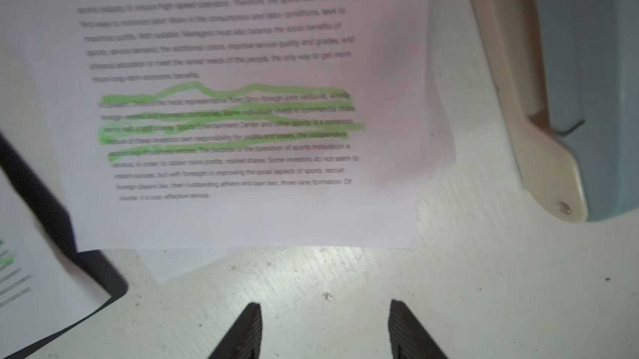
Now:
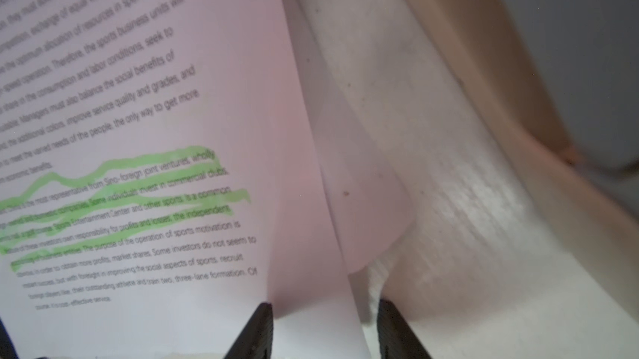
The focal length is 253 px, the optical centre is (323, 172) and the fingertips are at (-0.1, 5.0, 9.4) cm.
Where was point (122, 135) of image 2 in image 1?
[275, 67]
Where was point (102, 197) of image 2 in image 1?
[237, 110]
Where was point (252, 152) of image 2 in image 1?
[376, 100]
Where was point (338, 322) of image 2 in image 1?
[401, 218]
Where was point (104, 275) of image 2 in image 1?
[212, 174]
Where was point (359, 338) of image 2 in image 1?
[413, 230]
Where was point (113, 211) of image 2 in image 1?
[243, 123]
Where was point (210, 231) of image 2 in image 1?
[324, 149]
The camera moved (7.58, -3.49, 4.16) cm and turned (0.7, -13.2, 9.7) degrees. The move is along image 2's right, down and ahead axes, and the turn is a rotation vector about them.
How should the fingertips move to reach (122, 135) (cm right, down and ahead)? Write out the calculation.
Same point in image 1: (275, 67)
Lens distortion: small
Corrected for the turn = (275, 67) rotated by (-0.7, 13.2, -9.7) degrees = (317, 78)
Disparity in x = 317 - 122 = 195 px
Pixels from centre = 317 - 323 = -6 px
Depth = (focal length · move right - pixels from centre · move ahead) / disparity = (253 · 7.58 - (-6) · 4.16) / 195 = (1917.74 - (-24.96)) / 195 = 1942.7 / 195 = 10.0 cm
Right of the camera = (x - centre x) · depth / focal length = (122 - 323) · 10.0 / 253 = -7.9 cm
Down from the camera = (y - centre y) · depth / focal length = (135 - 172) · 10.0 / 253 = -1.5 cm
Offset = (right, down, depth) - fingertips = (-7.9, -1.5, 10.0) - (-0.1, 5.0, 9.4) = (-7.8, -6.5, 0.6) cm
Would the fingertips close on that exact spot? no
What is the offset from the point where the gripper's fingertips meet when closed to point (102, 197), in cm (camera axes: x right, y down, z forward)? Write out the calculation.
Same point in image 1: (237, 110)
Lens distortion: small
Corrected for the turn = (237, 110) rotated by (-0.7, 13.2, -9.7) degrees = (290, 126)
Disparity in x = 290 - 102 = 188 px
Pixels from centre = 290 - 323 = -33 px
Depth = (focal length · move right - pixels from centre · move ahead) / disparity = (253 · 7.58 - (-33) · 4.16) / 188 = (1917.74 - (-137.28)) / 188 = 2055.02 / 188 = 10.9 cm
Right of the camera = (x - centre x) · depth / focal length = (102 - 323) · 10.9 / 253 = -9.5 cm
Down from the camera = (y - centre y) · depth / focal length = (197 - 172) · 10.9 / 253 = 1.1 cm
Offset = (right, down, depth) - fingertips = (-9.5, 1.1, 10.9) - (-0.1, 5.0, 9.4) = (-9.4, -3.9, 1.5) cm
Would the fingertips close on that exact spot? no
